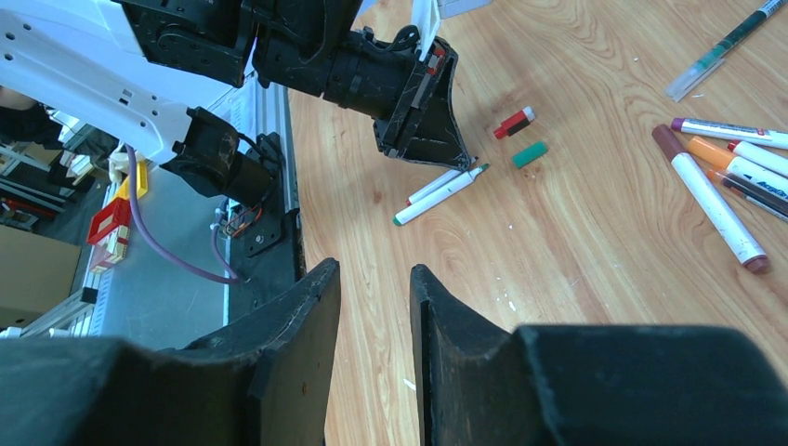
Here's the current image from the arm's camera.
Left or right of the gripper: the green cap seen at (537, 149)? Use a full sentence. The side of the gripper that the green cap seen at (537, 149) is on is the right.
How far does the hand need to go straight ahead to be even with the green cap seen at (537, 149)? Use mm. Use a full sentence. In the pointing direction, the distance still to close between the jaws and the green cap seen at (537, 149) is 198 mm.
